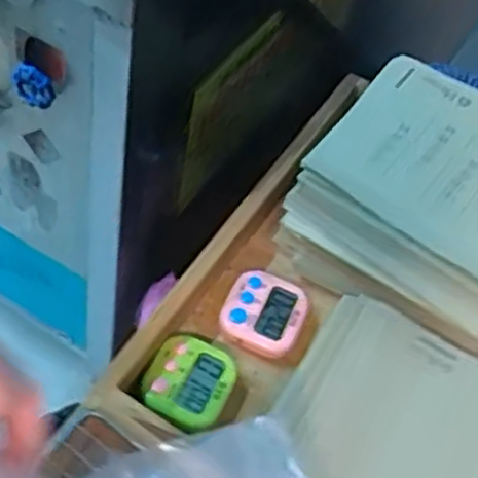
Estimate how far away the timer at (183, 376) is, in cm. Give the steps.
Edge pixels: (213, 344), (167, 420)
Physical span ≈ 6.3 cm
Span in the image = √((213 − 167)² + (420 − 344)²) = 89 px
Focal length ≈ 770 px
Depth = focal length × physical span / span in the image = 770 × 6.3 / 89 = 54.5 cm
